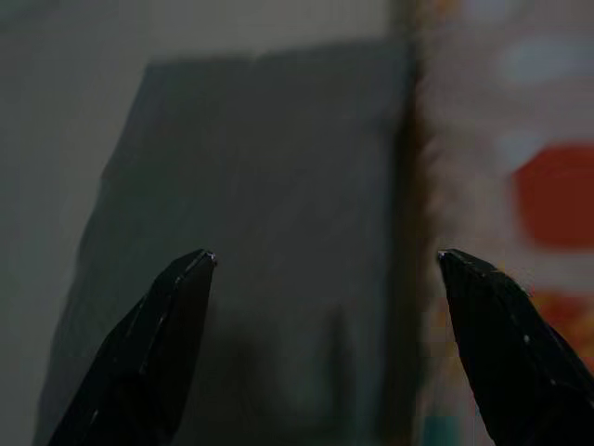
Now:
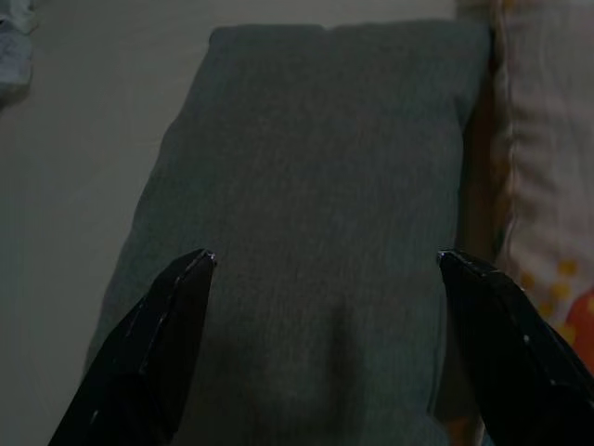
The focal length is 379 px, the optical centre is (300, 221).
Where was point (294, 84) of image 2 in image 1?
[221, 116]
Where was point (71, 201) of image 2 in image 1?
[32, 241]
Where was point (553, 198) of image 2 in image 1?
[469, 214]
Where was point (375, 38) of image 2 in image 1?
[300, 60]
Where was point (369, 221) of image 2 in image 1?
[294, 253]
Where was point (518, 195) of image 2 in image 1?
[441, 211]
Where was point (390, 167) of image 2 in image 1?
[314, 195]
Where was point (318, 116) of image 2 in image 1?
[243, 148]
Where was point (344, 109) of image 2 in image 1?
[269, 138]
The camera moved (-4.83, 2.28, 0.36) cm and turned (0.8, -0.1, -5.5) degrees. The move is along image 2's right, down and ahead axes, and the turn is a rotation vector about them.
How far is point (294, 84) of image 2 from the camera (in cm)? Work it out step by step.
Same point in image 1: (221, 116)
Lens distortion: small
With the camera's turn undone = (221, 116) rotated by (-0.8, 0.1, 5.5) degrees = (232, 115)
Disparity in x = 232 - 294 = -62 px
Pixels from centre = 232 - 300 = -68 px
Depth = (focal length * move right - pixels from centre * move ahead) / disparity = (379 * (-4.83) - (-68) * 0.36) / (-62) = (-1830.57 - (-24.48)) / (-62) = -1806.09 / (-62) = 29.1 cm
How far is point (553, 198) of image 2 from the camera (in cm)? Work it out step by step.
Same point in image 1: (469, 214)
Lens distortion: small
With the camera's turn undone = (469, 214) rotated by (-0.8, 0.1, 5.5) degrees = (469, 236)
Disparity in x = 469 - 553 = -84 px
Pixels from centre = 469 - 300 = 169 px
Depth = (focal length * move right - pixels from centre * move ahead) / disparity = (379 * (-4.83) - 169 * 0.36) / (-84) = (-1830.57 - 60.84) / (-84) = -1891.41 / (-84) = 22.5 cm
